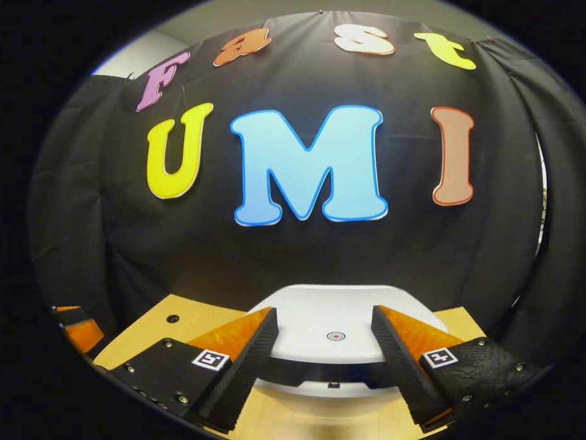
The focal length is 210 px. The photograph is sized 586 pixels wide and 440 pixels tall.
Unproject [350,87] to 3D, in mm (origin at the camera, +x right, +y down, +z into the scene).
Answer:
(114, -347, 347)

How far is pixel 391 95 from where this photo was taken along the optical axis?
0.33 m

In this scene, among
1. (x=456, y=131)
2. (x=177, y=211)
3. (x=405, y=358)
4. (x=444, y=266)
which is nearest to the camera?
(x=405, y=358)

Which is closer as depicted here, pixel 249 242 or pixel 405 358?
pixel 405 358

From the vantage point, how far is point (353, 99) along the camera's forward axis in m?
0.35

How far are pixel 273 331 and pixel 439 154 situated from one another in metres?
0.49

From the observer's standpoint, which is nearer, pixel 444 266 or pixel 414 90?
pixel 414 90

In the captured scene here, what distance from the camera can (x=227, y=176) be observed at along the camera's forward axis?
0.44 m

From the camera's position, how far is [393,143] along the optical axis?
1.166 feet

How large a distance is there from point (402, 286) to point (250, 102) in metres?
0.66

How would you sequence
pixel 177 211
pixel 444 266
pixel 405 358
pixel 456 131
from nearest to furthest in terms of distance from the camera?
pixel 405 358, pixel 456 131, pixel 444 266, pixel 177 211

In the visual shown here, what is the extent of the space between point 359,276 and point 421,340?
0.40 m

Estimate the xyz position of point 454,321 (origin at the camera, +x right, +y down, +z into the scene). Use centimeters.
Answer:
(46.9, 34.8, 37.1)

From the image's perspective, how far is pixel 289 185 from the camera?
405mm

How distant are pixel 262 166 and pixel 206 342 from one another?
15.21 inches

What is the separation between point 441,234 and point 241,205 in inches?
19.40

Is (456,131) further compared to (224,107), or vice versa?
(224,107)

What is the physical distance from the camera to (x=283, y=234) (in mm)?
451

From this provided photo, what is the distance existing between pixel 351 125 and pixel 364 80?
163mm

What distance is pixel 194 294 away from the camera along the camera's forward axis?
0.60 m

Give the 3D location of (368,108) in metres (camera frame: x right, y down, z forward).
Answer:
(0.150, -0.274, 0.340)

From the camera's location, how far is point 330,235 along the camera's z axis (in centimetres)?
43.0

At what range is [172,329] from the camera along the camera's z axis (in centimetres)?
45.4
